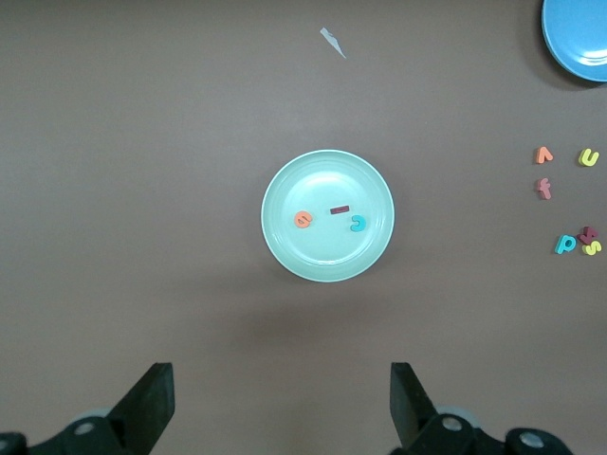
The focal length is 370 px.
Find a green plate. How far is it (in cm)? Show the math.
Pixel: (327, 208)
Edges: (280, 262), (374, 168)
Apparent size = sqrt((374 - 280)**2 + (262 - 168)**2) = 133 px
Physical size ~ 19.7 cm
Distance from the camera = focal length * physical size / apparent size = 370 * 19.7 / 133 = 54.8 cm
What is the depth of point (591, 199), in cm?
58.0
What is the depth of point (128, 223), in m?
0.563
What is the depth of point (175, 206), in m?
0.562
